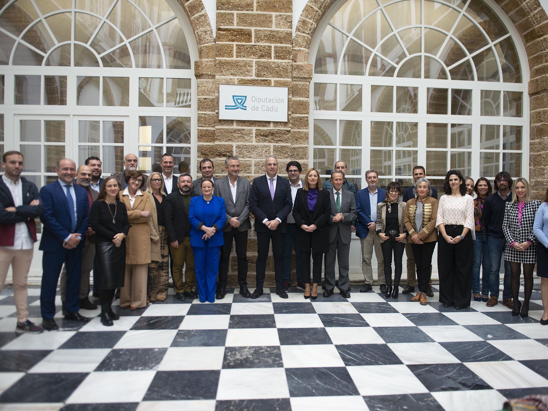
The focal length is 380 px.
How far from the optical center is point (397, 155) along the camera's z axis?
234 inches

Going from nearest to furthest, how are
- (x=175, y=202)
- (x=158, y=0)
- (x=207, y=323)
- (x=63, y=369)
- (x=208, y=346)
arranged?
(x=63, y=369) < (x=208, y=346) < (x=207, y=323) < (x=175, y=202) < (x=158, y=0)

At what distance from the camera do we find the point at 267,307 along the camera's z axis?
4446 mm

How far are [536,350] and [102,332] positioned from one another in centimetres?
391

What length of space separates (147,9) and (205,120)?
6.16 feet

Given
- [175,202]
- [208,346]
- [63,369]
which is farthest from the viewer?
[175,202]

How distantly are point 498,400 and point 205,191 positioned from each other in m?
3.43

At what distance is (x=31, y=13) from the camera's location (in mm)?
5492

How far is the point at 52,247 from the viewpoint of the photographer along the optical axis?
3632mm

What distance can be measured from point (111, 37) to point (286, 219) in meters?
3.70

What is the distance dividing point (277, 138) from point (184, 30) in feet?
7.03

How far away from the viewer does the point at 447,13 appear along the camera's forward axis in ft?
19.7

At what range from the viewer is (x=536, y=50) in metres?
5.95

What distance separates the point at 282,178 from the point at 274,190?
192 millimetres

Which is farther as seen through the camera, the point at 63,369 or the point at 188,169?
the point at 188,169

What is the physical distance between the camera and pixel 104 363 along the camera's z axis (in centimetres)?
292

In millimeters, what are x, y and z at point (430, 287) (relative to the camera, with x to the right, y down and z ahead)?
(2056, 1075, 4917)

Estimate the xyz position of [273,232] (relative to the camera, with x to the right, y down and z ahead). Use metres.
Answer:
(0.00, 0.35, 4.94)

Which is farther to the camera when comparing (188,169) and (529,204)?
(188,169)

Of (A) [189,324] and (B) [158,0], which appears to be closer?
(A) [189,324]

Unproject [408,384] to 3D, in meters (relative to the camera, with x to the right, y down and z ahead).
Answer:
(0.96, 1.28, 2.67)

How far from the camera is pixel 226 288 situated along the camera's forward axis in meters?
5.14

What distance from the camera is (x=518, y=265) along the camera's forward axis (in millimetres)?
4332
